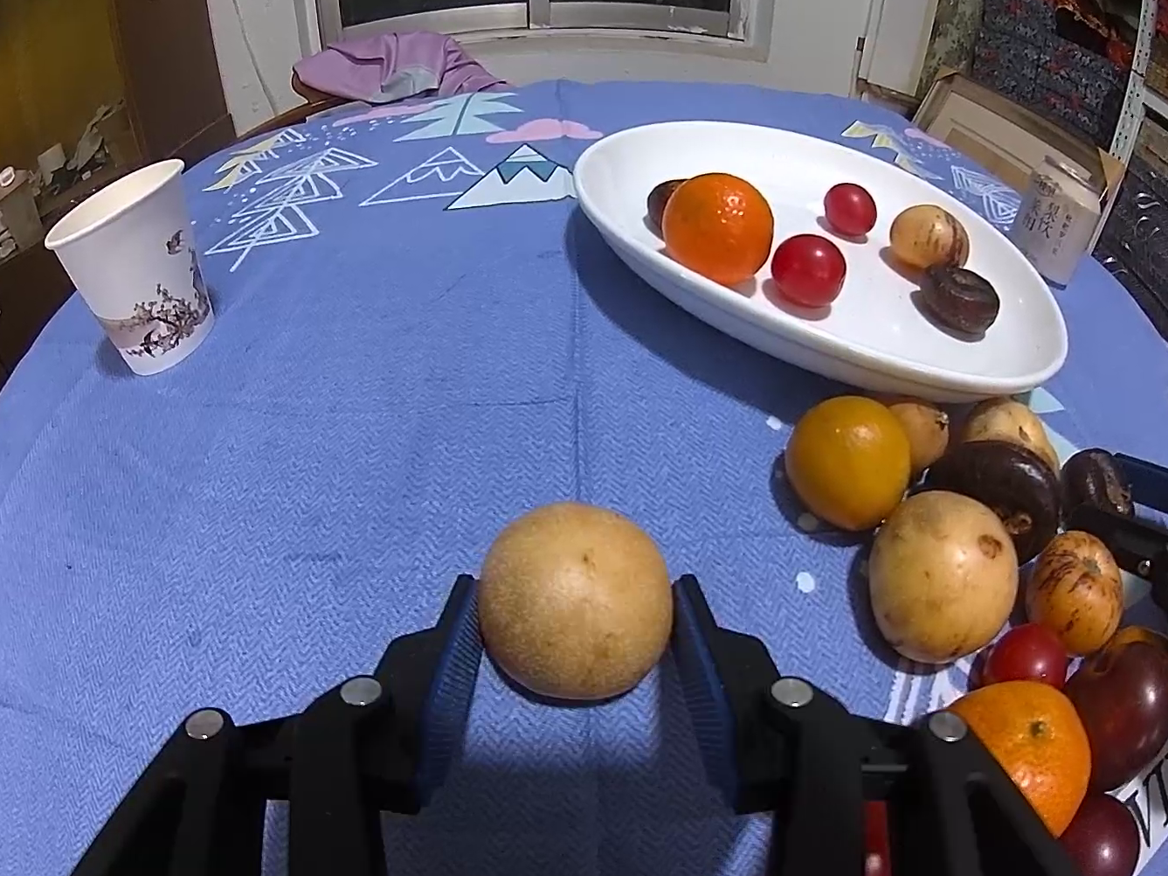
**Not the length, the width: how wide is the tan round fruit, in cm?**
around 4.2 cm

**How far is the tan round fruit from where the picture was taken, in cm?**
around 10.3 cm

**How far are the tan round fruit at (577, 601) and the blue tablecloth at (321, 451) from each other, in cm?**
around 10.9 cm

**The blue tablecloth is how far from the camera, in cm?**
around 16.4 cm

